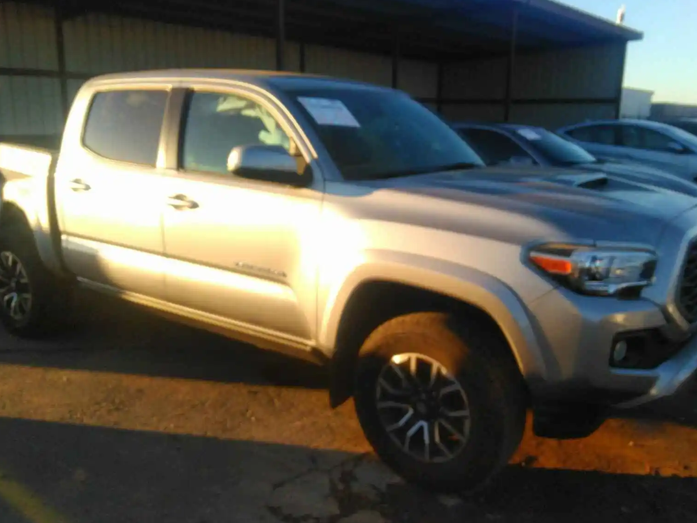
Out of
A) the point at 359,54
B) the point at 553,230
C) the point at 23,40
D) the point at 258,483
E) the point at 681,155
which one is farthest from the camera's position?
the point at 359,54

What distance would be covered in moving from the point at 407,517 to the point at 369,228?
50.5 inches

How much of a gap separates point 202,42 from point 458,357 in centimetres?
1667

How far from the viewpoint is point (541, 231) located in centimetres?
267

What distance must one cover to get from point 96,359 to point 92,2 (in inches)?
464

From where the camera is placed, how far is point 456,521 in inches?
112

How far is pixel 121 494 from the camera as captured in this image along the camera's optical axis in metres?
3.05

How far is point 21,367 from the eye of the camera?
456cm

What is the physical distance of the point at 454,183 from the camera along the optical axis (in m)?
3.29

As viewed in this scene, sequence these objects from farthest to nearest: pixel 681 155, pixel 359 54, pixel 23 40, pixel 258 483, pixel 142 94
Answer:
pixel 359 54, pixel 23 40, pixel 681 155, pixel 142 94, pixel 258 483

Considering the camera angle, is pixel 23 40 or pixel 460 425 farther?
pixel 23 40

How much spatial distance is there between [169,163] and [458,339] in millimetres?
2077

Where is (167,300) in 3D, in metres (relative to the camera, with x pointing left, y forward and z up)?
(1.08, 4.03, -0.23)

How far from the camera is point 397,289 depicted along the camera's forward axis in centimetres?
309

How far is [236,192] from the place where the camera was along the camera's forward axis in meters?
3.54

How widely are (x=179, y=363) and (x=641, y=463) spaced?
2.99 meters

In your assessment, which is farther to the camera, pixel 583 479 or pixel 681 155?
pixel 681 155

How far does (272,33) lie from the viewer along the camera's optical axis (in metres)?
18.8

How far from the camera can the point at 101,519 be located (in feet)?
9.39

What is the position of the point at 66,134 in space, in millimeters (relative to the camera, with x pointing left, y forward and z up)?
(1938, 4701, 869)

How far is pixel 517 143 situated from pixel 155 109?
16.8 feet

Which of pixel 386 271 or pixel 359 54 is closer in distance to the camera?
pixel 386 271

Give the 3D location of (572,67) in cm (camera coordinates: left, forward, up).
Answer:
(-685, 2061, 590)
